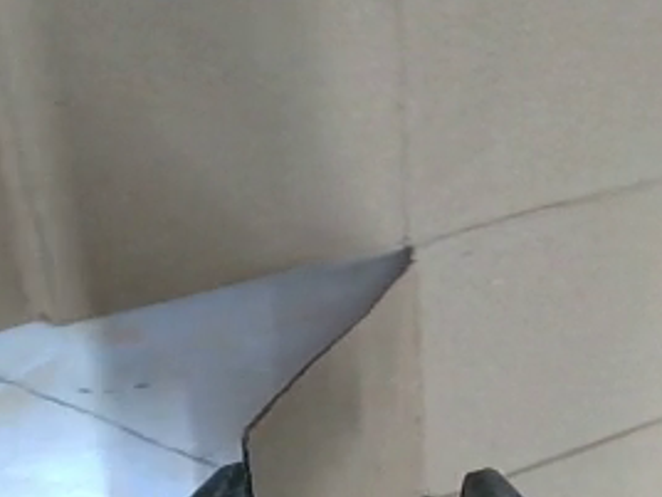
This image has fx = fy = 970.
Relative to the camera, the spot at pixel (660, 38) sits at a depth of 7.1 in.
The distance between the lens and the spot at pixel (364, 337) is 6.9 in.
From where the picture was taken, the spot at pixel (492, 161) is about 6.9 in away.
